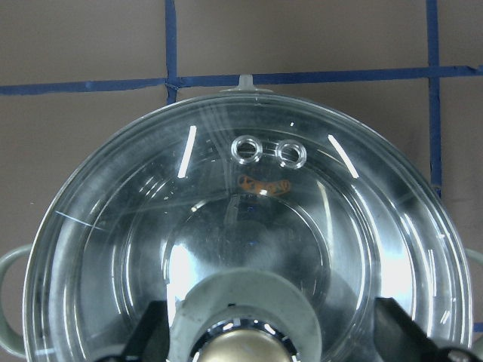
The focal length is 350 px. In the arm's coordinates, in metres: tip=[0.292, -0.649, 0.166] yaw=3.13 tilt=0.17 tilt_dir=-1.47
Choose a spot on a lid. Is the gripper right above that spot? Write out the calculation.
Lid: at (364, 214)
Going straight down, the gripper lands at: (268, 307)
Error right in the picture: about 0.072 m
Error up in the picture: about 0.038 m
Picture right, in the arm's axes = (cos(yaw), sin(yaw)) = (cos(3.13), sin(3.13)) = (-1.000, 0.012)
Picture up, in the arm's axes = (-sin(yaw), cos(yaw)) = (-0.012, -1.000)
Move = error right * picture right + error up * picture up = 0.072 * (-1.000, 0.012) + 0.038 * (-0.012, -1.000) = (-0.072, -0.037) m
Target = tip + move = (0.292, -0.649) + (-0.072, -0.037) = (0.220, -0.686) m
Distance to move = sqrt((-0.072)^2 + (-0.037)^2) = 0.081 m
Lined up (within 0.02 m)? 0.081 >= 0.02, so no
